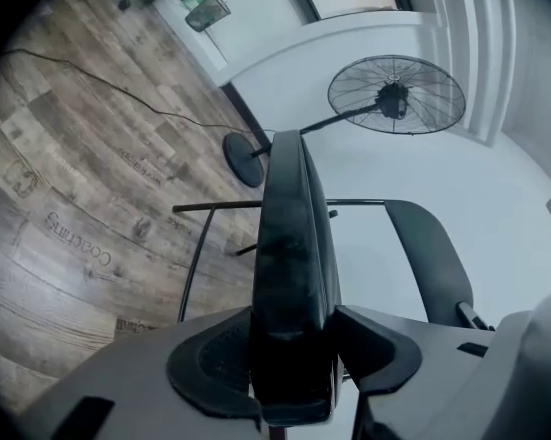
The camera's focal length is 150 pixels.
Pixel [417, 148] and pixel [209, 170]: which one is nearer to the camera?
(A) pixel [417, 148]
(B) pixel [209, 170]

B

Pixel [423, 183] and pixel [263, 109]: which one is nearer to the camera?
(A) pixel [423, 183]
(B) pixel [263, 109]

A

Pixel [225, 236] and pixel [322, 165]: which one is nearer to the camera?
(A) pixel [225, 236]
(B) pixel [322, 165]

A

what is distance between pixel [225, 236] and pixel [322, 165]
(A) 69.2 cm
(B) 100.7 cm

B

What depth does the camera see pixel [165, 260] at?
(A) 42.2 cm
(B) 28.1 cm
(C) 63.4 cm
(D) 18.7 cm

A

Distance between pixel [165, 260] and pixel [209, 170] please
(A) 308.5 cm
(B) 46.8 cm
(C) 164.5 cm
(D) 87.7 cm

B

I need the actual distance from pixel [263, 109] to pixel [423, 183], not the on-screen one.
(A) 64.9 cm
(B) 127.8 cm

B

